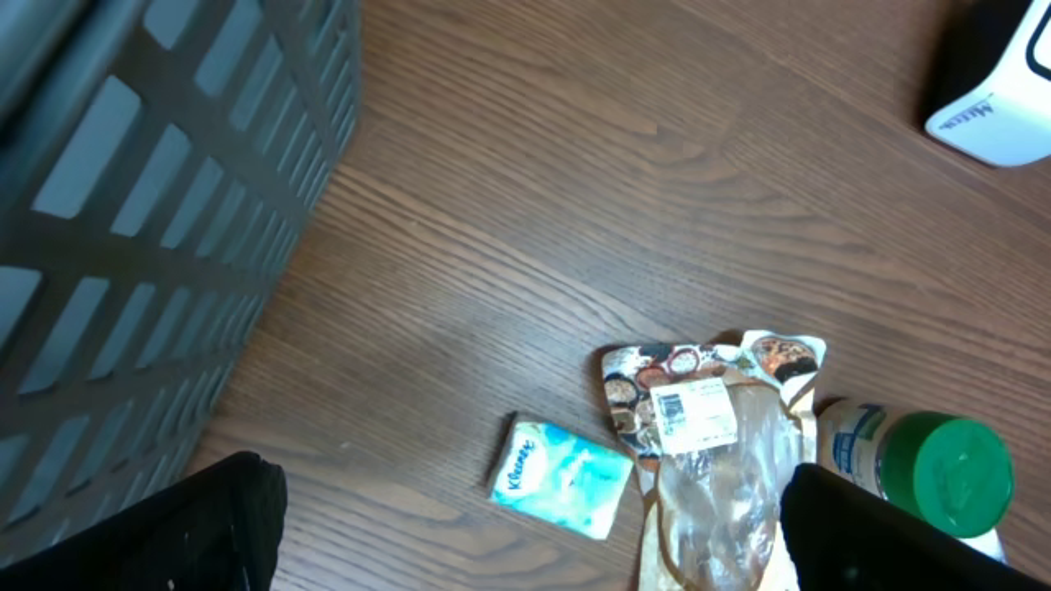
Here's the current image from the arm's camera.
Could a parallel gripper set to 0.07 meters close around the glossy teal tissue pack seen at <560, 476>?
yes
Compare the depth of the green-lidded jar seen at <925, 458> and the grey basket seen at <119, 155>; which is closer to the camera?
the grey basket
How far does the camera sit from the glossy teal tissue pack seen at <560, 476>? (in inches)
12.2 inches
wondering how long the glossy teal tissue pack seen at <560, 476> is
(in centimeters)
7.6 centimeters
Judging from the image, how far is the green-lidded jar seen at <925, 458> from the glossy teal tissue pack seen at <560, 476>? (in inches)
7.9 inches
